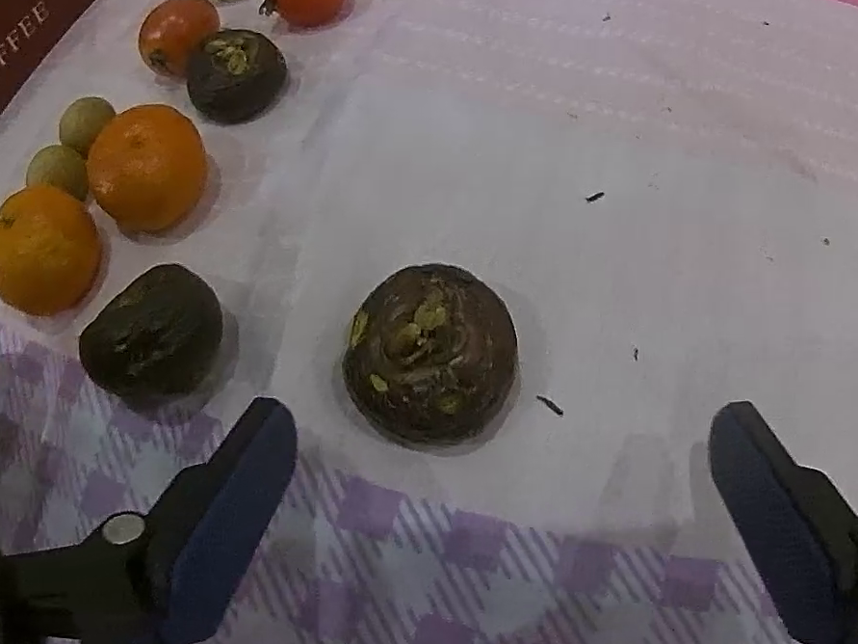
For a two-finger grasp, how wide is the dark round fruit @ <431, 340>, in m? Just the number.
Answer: 0.039
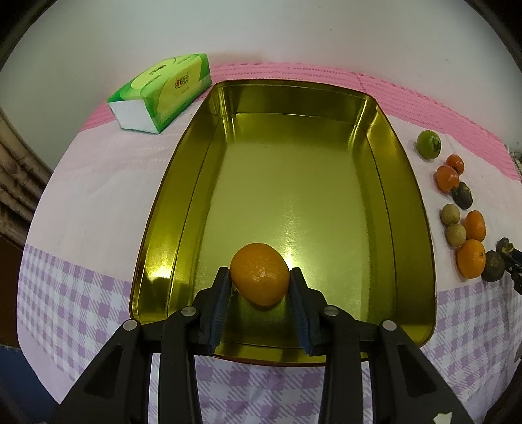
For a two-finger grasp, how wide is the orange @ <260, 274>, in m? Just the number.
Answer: 0.036
